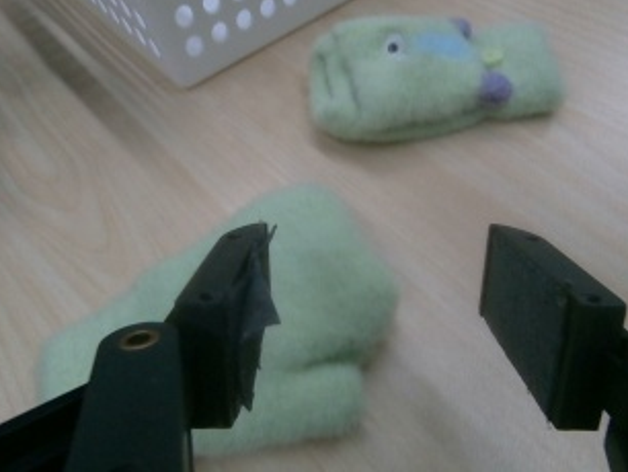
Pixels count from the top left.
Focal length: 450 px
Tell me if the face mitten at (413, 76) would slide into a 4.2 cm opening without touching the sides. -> nope
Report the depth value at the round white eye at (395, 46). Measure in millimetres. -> 202
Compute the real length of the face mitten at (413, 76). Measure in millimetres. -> 111
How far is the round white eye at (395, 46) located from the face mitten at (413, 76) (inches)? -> 1.0
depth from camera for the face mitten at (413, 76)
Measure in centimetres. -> 18.7
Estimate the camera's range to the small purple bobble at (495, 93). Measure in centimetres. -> 19.0
